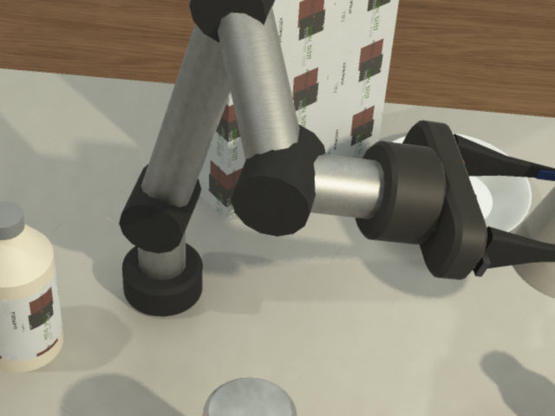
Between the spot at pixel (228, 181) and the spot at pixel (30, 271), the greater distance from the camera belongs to the spot at pixel (228, 181).
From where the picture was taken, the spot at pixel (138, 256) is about 103cm away.
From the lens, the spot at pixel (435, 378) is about 100cm away.
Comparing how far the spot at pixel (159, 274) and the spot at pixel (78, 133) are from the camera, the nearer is the spot at pixel (159, 274).
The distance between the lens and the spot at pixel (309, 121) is 112cm.
